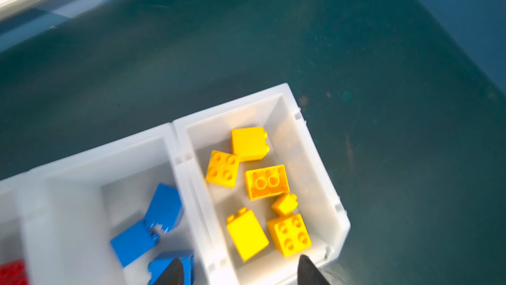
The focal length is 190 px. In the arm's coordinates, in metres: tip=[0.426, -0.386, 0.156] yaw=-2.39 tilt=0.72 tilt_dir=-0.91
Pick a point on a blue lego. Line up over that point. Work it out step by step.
Blue lego: pixel (135, 241)
Where the gripper would land: (233, 223)
Error right in the picture: about -0.103 m
Error up in the picture: about -0.016 m
Picture right, in the arm's axes = (cos(yaw), sin(yaw)) = (cos(-2.39), sin(-2.39)) = (-0.731, -0.683)
Picture up, in the arm's axes = (-sin(yaw), cos(yaw)) = (0.683, -0.731)
Move = error right * picture right + error up * picture up = -0.103 * (-0.731, -0.683) + (-0.016) * (0.683, -0.731) = (0.064, 0.082) m
Goal = tip + move = (0.426, -0.386) + (0.064, 0.082) = (0.490, -0.304) m
Length of the move = sqrt(0.064^2 + 0.082^2) = 0.104 m
Lined up before moving (within 0.02 m)? 0.104 >= 0.02, so no
